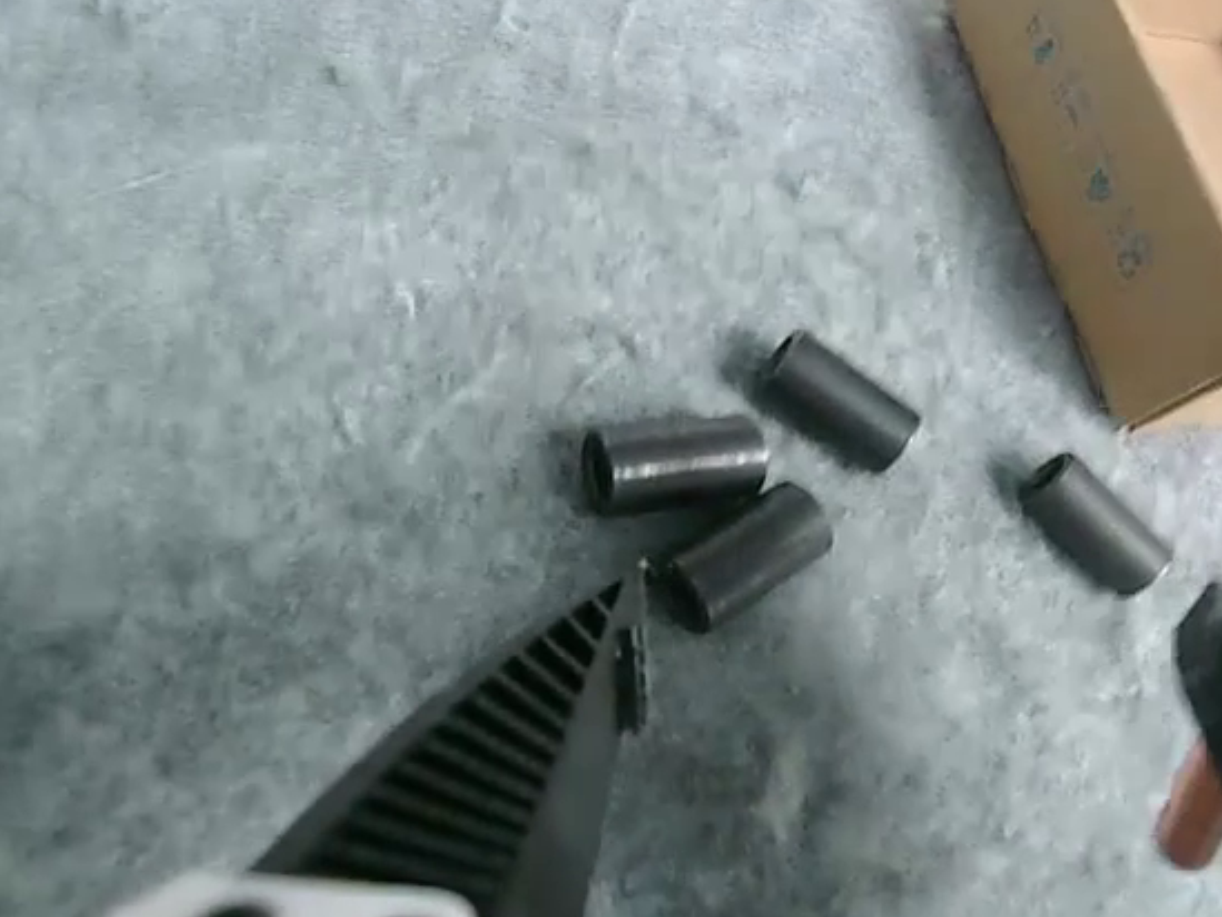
Input: How far back from the lens is the sleeve?
Output: 7.7 inches.
Input: Roughly how long would you say the sleeve is?
Output: 1.5 inches.
Input: How much is the width of the sleeve?
Output: 0.7 inches.
